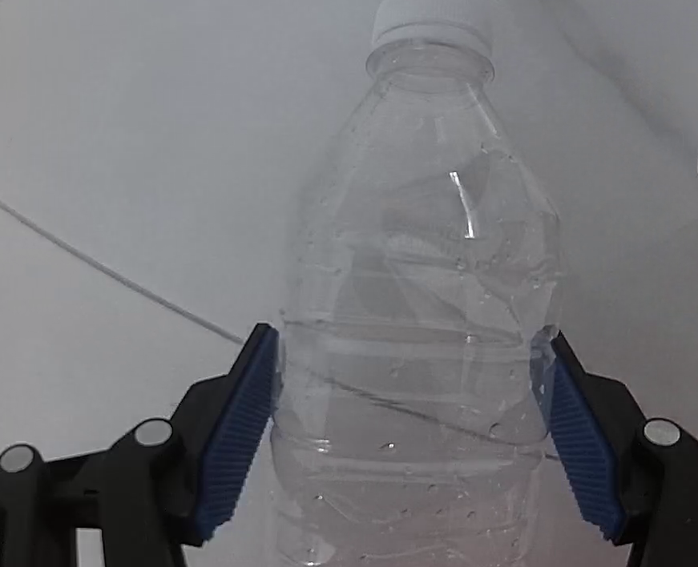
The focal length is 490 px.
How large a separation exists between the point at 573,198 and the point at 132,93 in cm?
21.1

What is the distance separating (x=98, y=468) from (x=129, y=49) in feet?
0.67

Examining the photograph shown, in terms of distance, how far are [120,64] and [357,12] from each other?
4.80 inches

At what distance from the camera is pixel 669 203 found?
21.5cm

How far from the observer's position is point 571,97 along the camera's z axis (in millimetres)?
222

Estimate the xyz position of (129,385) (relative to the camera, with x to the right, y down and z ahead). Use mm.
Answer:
(-85, 41, 176)

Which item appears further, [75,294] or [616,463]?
[75,294]

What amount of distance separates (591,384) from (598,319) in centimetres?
12.5

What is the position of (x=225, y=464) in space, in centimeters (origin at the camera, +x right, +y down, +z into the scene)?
(-2.3, 3.3, 8.4)

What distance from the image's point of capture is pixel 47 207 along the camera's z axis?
18.6 centimetres

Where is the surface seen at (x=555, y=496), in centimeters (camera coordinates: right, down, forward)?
(8.3, 9.2, 18.0)

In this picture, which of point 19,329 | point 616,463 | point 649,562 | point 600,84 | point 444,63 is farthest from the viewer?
point 600,84

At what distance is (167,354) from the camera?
18.0 cm

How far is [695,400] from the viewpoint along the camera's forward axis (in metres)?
0.19

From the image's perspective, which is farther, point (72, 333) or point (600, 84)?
point (600, 84)

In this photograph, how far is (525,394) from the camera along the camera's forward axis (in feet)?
0.37

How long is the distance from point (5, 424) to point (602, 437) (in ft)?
0.70

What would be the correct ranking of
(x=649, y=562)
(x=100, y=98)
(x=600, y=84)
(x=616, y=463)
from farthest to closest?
(x=600, y=84) → (x=100, y=98) → (x=616, y=463) → (x=649, y=562)

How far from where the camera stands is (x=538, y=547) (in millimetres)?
175

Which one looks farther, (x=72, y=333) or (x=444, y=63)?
(x=72, y=333)

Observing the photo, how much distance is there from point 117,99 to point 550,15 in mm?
236

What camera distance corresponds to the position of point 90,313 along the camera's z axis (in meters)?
0.18

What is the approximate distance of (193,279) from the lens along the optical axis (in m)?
0.19
